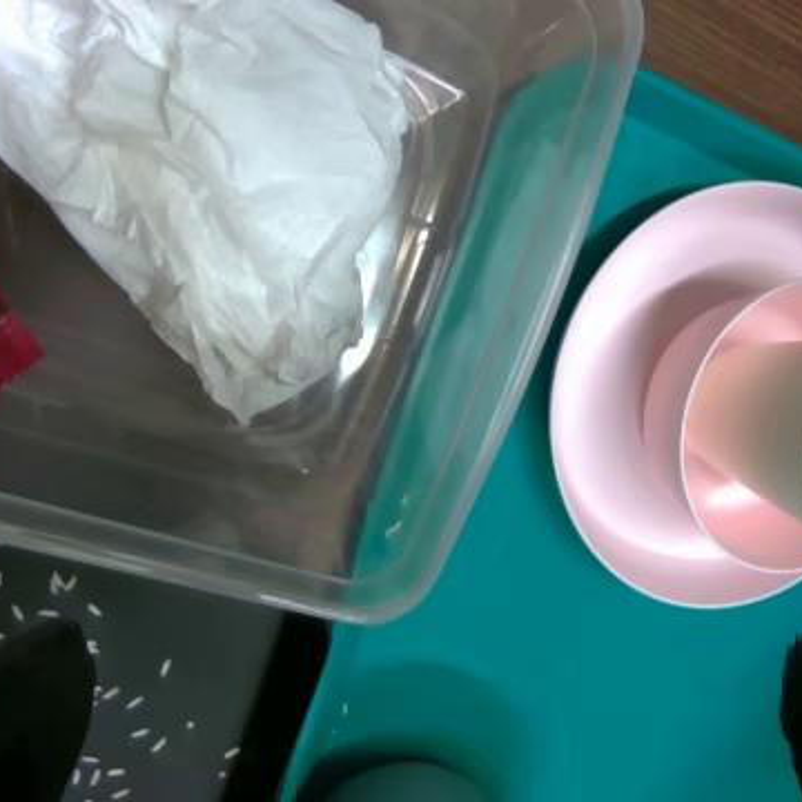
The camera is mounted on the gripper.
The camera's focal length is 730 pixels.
For the gripper to line up with the white napkin seen at (199, 119), what vertical move in the gripper's own frame is needed? Give it in millimetres. 53 mm up.
Is the white napkin seen at (199, 119) left or right of the gripper, and by how much? Give it in millimetres. 74 mm to the left.
the 3d offset from hand to the teal tray seen at (584, 691) in hand frame
Give it in millimetres. 68 mm to the right / 199 mm down / 175 mm forward.
Along the approach axis, how far is the white napkin seen at (199, 119) ahead of the jaws? Give it in millimetres. 166 mm.
